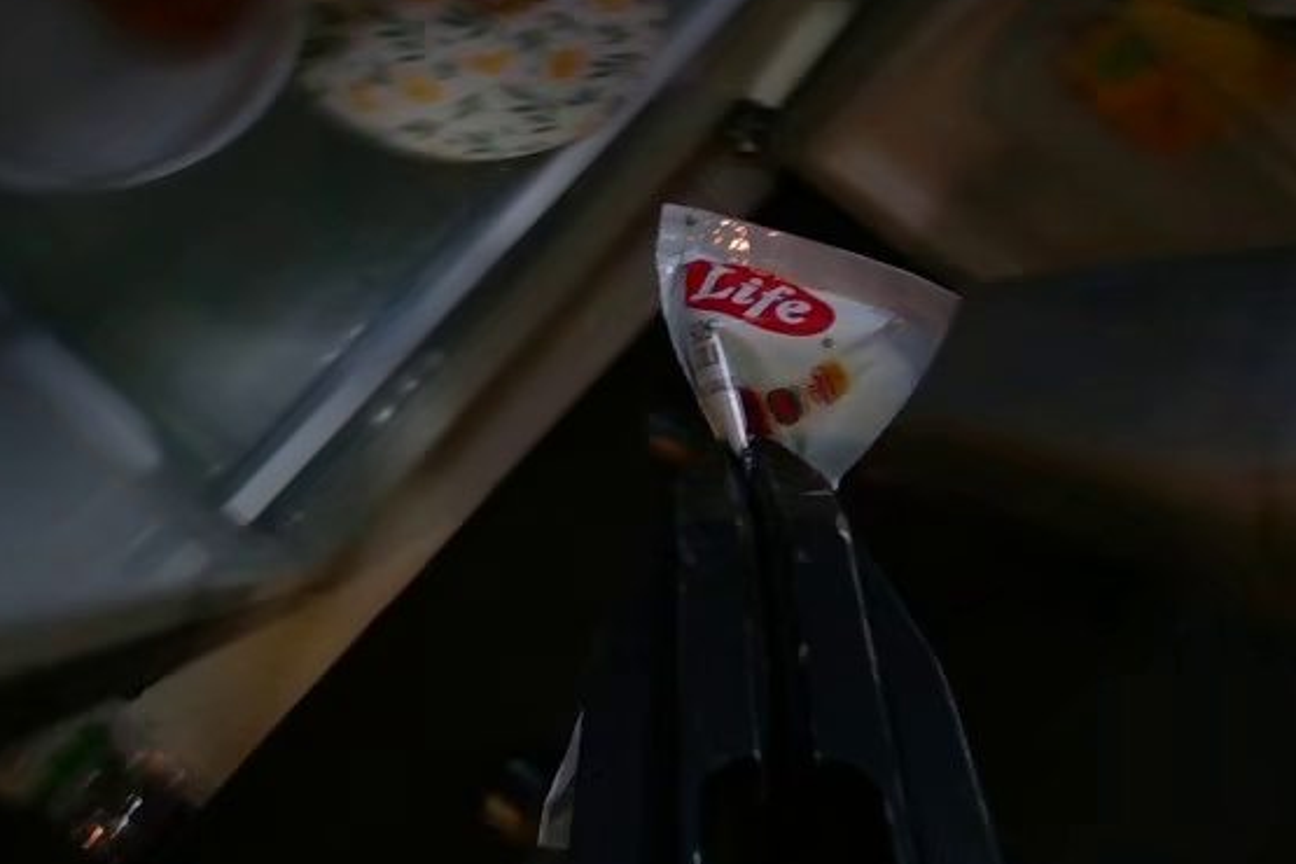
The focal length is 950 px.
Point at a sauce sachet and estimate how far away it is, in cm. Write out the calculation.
Position in the image: (790, 349)
Edge pixels: (662, 309), (913, 391)
Apparent size = √((913 − 662)² + (391 − 309)²) = 264 px
True size ≈ 3.7 cm
Distance from the camera = focal length × true size ÷ apparent size = 950 × 3.7 ÷ 264 = 13.3 cm
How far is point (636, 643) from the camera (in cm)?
7.8
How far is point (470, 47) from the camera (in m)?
0.377
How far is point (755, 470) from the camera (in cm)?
9.7
